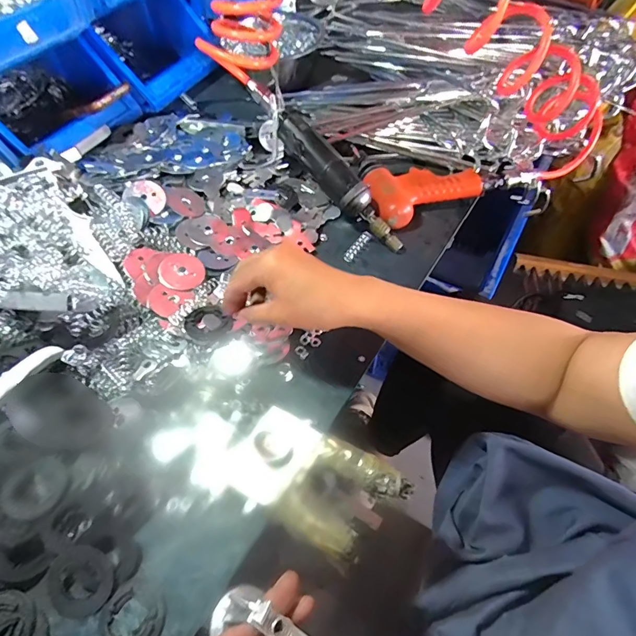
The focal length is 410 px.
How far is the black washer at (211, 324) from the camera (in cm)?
42.2
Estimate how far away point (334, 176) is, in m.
0.479
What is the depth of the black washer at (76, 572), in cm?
31.1
